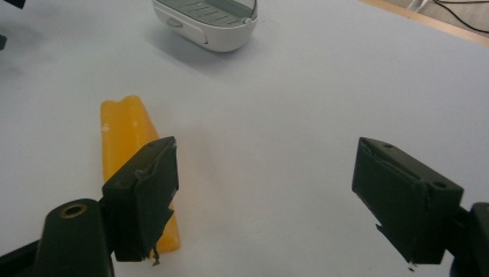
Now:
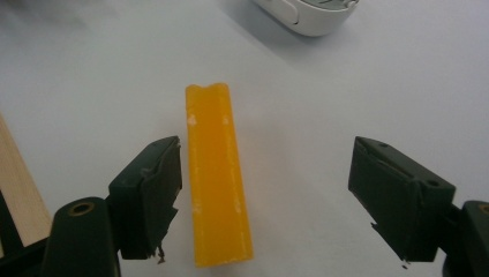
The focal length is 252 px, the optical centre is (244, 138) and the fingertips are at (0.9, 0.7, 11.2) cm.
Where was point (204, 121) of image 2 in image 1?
[116, 127]
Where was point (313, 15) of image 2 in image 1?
[218, 34]
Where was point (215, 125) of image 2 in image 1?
[126, 128]
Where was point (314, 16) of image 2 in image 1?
[219, 35]
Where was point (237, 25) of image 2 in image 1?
[161, 52]
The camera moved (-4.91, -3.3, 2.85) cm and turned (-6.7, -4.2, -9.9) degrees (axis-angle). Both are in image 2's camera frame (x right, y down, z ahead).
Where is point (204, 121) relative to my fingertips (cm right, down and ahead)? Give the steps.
In image 1: (116, 127)
Lens distortion: small
Corrected for the turn = (116, 127) rotated by (6.7, 4.2, 9.9) degrees = (143, 78)
Disparity in x = 143 − 204 = -61 px
Pixels from centre = 143 − 244 = -101 px
Depth = (focal length × move right − pixels from centre × move ahead) ÷ disparity = (252 × (-4.91) − (-101) × 2.85) ÷ (-61) = (-1237.32 − (-287.85)) ÷ (-61) = -949.47 ÷ (-61) = 15.6 cm
Right of the camera = (x − centre x) × depth ÷ focal length = (204 − 244) × 15.6 ÷ 252 = -2.5 cm
Down from the camera = (y − centre y) × depth ÷ focal length = (121 − 138) × 15.6 ÷ 252 = -1.1 cm
Offset = (right, down, depth) − fingertips = (-2.5, -1.1, 15.6) − (0.9, 0.7, 11.2) = (-3.4, -1.8, 4.4) cm
Would the fingertips close on that exact spot? no
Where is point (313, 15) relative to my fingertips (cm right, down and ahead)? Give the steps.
In image 1: (218, 34)
Lens distortion: small
Corrected for the turn = (218, 34) rotated by (6.7, 4.2, 9.9) degrees = (257, -4)
Disparity in x = 257 − 313 = -56 px
Pixels from centre = 257 − 244 = 13 px
Depth = (focal length × move right − pixels from centre × move ahead) ÷ disparity = (252 × (-4.91) − 13 × 2.85) ÷ (-56) = (-1237.32 − 37.05) ÷ (-56) = -1274.37 ÷ (-56) = 22.8 cm
Right of the camera = (x − centre x) × depth ÷ focal length = (313 − 244) × 22.8 ÷ 252 = 6.2 cm
Down from the camera = (y − centre y) × depth ÷ focal length = (15 − 138) × 22.8 ÷ 252 = -11.1 cm
Offset = (right, down, depth) − fingertips = (6.2, -11.1, 22.8) − (0.9, 0.7, 11.2) = (5.3, -11.8, 11.6) cm
Would the fingertips close on that exact spot? no
